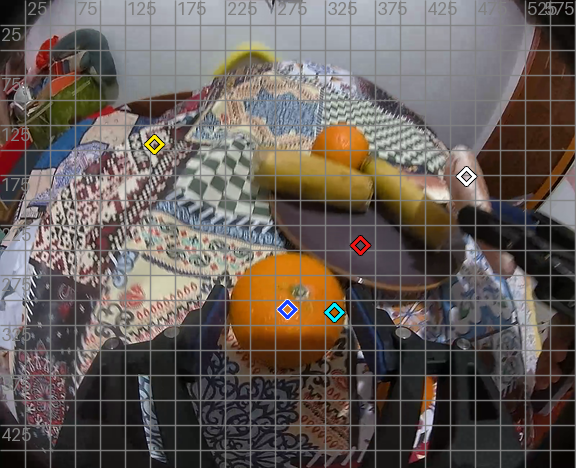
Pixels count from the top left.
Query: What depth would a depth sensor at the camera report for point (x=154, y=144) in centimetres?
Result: 20.7 centimetres.
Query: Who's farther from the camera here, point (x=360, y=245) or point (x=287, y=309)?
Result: Point (x=360, y=245).
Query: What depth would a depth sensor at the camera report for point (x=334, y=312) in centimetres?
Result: 10.2 centimetres.
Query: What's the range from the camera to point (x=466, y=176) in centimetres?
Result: 10.2 centimetres.
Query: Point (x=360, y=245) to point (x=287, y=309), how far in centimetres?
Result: 10.1 centimetres.
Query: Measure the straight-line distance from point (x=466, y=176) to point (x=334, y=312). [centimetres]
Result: 11.5 centimetres.
